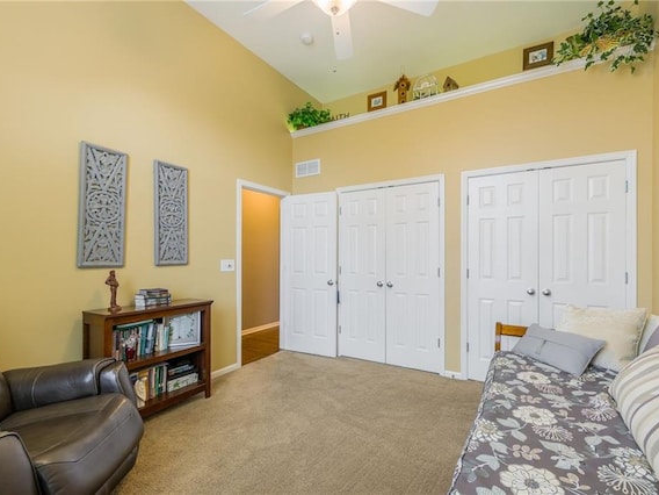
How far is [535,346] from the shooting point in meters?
2.11

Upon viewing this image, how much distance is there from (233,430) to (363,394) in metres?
1.12

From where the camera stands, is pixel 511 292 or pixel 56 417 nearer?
pixel 56 417

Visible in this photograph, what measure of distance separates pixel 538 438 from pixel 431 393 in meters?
1.73

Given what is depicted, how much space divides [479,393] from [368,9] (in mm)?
3720

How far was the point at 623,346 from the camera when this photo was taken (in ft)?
6.15

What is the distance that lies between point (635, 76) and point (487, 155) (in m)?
1.20

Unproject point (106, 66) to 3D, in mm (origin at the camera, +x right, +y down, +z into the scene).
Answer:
(-1704, -1383, 2540)

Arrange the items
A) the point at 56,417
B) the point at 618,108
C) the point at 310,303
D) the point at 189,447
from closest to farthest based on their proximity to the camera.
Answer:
the point at 56,417, the point at 189,447, the point at 618,108, the point at 310,303

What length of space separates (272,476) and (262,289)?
12.6ft

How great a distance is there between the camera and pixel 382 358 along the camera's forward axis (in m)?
3.64

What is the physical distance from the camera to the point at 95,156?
246 centimetres

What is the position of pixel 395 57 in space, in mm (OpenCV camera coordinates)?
(781, -2235, 3722)

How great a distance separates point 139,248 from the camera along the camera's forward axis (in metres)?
2.75

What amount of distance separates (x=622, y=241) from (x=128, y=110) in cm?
419

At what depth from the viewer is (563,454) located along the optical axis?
1084 millimetres

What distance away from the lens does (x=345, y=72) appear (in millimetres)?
4061

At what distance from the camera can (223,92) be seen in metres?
3.46

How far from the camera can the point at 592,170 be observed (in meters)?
2.62

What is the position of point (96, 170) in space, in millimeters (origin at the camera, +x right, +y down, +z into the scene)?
(-1723, -574, 2469)

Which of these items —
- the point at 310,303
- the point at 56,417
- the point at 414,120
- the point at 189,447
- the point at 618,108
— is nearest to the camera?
the point at 56,417

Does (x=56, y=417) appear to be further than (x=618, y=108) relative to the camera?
No
